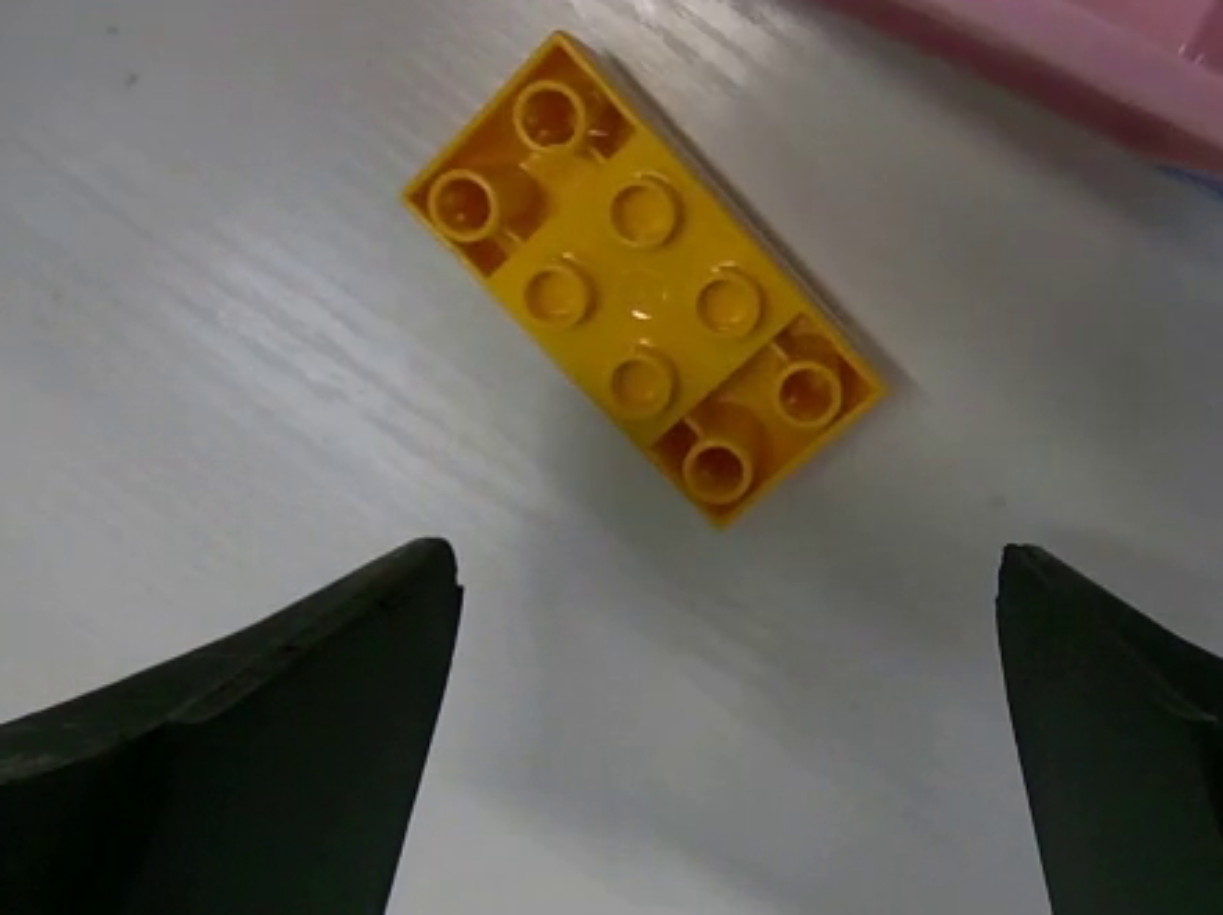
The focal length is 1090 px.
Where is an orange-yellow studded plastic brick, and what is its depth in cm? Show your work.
Position in the image: (644, 309)
Endpoints: (486, 105), (814, 455)
Apparent span = √((814 − 486)² + (455 − 105)²) = 480 px
Physical span ≈ 6.3 cm
Depth = focal length × physical span / apparent span = 1090 × 6.3 / 480 = 14.3 cm
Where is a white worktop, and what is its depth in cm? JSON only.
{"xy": [159, 187], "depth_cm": 16.5}
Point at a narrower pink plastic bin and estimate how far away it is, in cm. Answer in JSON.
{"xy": [966, 6], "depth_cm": 8.0}
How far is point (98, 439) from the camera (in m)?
0.178
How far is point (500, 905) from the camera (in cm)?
20.0
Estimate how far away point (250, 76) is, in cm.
15.9
